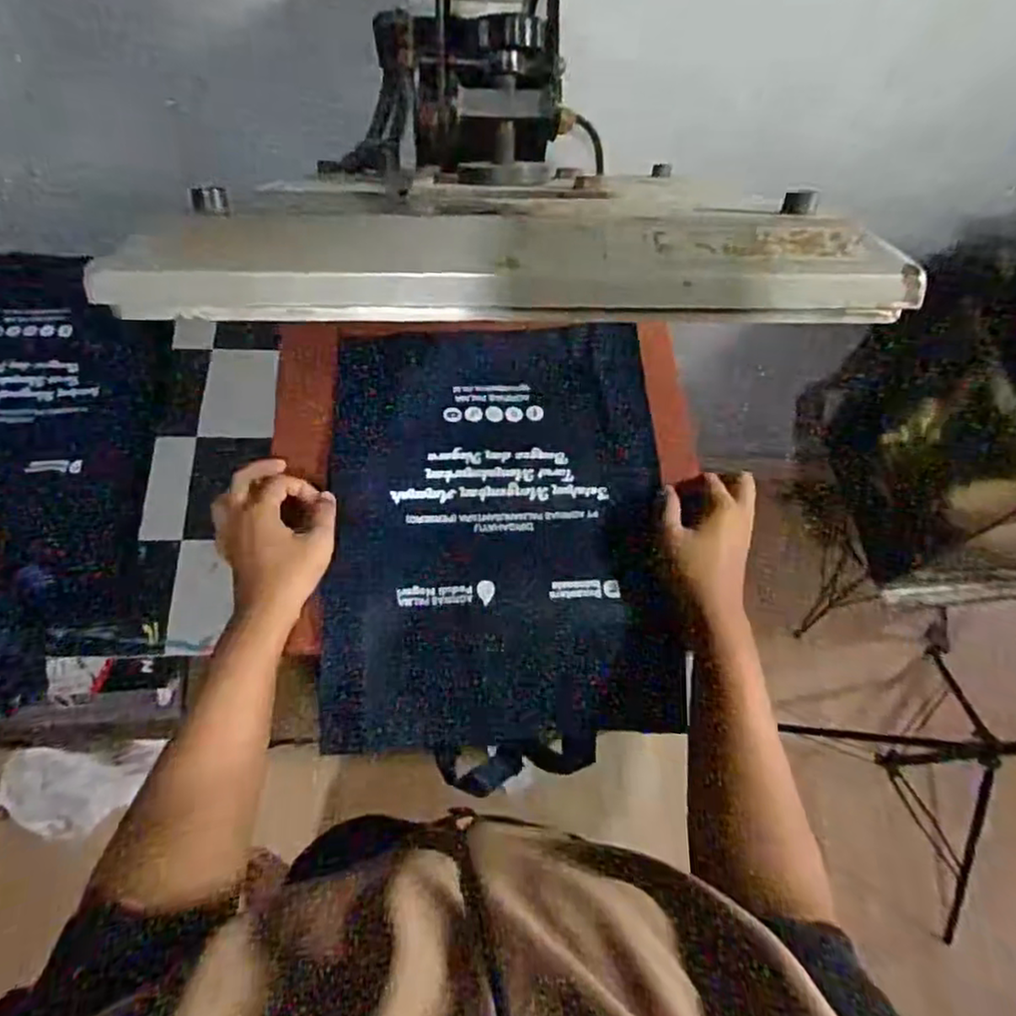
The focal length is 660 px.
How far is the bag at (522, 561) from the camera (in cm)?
58.7
